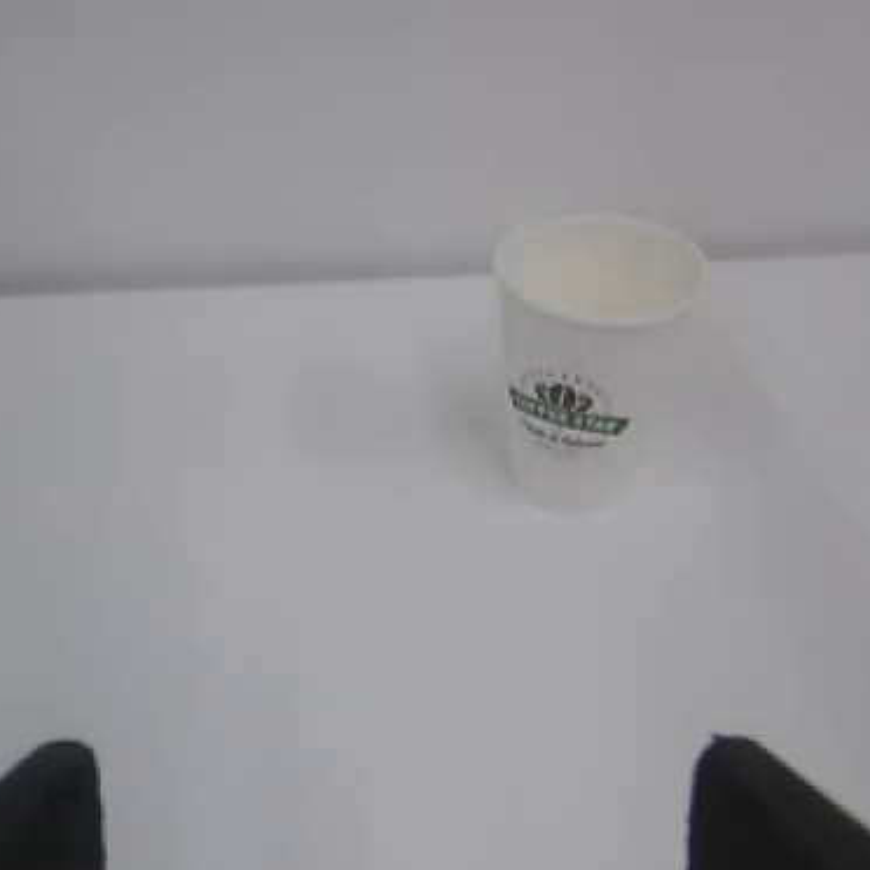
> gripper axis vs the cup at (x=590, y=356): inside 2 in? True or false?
False
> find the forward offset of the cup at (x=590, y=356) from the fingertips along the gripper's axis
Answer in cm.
37.3
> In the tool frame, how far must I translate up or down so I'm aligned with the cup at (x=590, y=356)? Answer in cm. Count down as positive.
3.5
